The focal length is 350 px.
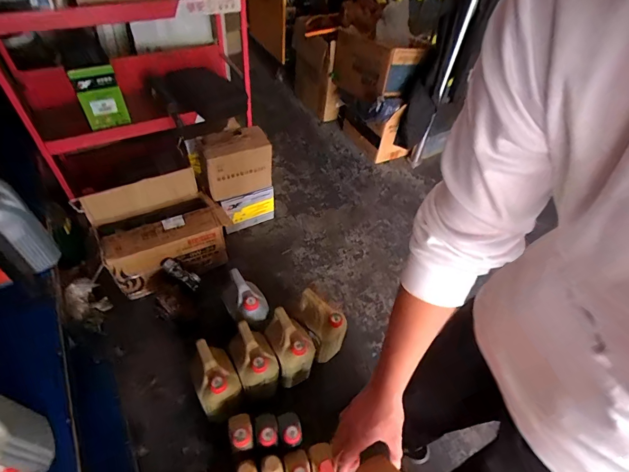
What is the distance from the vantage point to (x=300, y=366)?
1.13 m

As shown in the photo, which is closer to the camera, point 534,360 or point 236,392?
point 534,360

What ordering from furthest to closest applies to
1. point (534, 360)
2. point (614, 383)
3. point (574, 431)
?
1. point (534, 360)
2. point (574, 431)
3. point (614, 383)

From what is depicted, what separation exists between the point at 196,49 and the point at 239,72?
31.9 cm

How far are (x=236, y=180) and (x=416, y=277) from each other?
1.21 m

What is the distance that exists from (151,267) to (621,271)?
140.5 centimetres

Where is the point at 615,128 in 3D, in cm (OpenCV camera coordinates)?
(17.4, -6.2, 20.4)

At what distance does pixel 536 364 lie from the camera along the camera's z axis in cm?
43.8

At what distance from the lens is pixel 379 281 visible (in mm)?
1608

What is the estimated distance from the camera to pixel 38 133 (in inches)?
48.64

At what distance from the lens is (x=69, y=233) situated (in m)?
1.29

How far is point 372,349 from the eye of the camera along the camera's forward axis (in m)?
1.35

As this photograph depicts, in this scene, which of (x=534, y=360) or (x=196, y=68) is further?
(x=196, y=68)

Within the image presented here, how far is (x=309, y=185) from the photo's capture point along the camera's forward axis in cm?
197.9

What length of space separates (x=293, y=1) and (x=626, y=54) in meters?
2.70

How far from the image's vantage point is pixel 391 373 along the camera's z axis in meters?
0.52

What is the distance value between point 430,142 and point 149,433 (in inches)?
78.29

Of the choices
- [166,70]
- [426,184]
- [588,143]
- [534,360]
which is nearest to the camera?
[588,143]

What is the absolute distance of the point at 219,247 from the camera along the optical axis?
1478 millimetres

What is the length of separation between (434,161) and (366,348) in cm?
138.2

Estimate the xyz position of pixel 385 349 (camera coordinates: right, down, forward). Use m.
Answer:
(0.105, 0.167, 0.520)

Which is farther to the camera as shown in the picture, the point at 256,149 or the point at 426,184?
the point at 426,184

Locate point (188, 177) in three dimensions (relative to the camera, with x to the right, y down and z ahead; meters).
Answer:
(-0.516, -0.240, 1.447)
